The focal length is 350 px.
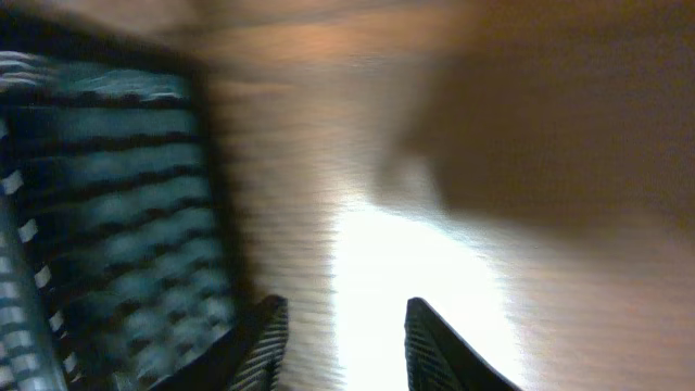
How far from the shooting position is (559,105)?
0.338ft

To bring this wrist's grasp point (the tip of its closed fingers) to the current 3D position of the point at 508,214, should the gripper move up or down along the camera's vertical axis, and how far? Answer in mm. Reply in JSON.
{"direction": "up", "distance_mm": 28}

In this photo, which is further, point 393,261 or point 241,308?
point 241,308

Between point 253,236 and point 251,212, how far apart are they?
11 mm

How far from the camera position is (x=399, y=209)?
0.13 meters

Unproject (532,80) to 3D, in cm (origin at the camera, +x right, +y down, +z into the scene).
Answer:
(5.6, -3.4, 10.4)

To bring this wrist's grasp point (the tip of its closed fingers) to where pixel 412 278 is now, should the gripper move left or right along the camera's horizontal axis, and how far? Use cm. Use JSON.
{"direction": "right", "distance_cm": 2.5}

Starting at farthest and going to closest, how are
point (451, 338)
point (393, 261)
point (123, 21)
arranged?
point (123, 21) > point (393, 261) > point (451, 338)

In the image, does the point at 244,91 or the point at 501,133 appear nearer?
the point at 501,133

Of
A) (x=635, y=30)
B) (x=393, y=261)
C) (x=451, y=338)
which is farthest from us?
(x=393, y=261)

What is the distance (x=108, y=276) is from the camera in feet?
0.32

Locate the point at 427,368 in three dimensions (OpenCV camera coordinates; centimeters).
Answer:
(1.7, 3.6, 7.1)

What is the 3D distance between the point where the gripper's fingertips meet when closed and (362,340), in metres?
0.06

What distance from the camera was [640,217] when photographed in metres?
0.10

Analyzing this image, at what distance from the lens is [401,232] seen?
0.423ft

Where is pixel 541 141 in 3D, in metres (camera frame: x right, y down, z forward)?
(0.060, -0.016, 0.107)

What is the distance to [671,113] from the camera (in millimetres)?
94

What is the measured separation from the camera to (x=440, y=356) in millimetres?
63

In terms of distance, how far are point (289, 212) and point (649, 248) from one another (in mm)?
120

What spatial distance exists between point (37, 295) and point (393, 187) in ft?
0.34

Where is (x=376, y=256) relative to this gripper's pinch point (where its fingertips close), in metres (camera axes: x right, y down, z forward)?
(0.012, -0.011, 0.040)

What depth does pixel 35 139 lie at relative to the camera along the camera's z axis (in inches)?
3.27

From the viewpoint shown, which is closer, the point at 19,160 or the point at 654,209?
the point at 19,160

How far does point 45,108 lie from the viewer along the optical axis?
86mm

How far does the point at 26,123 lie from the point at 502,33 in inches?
5.02

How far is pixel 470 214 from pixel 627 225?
44mm
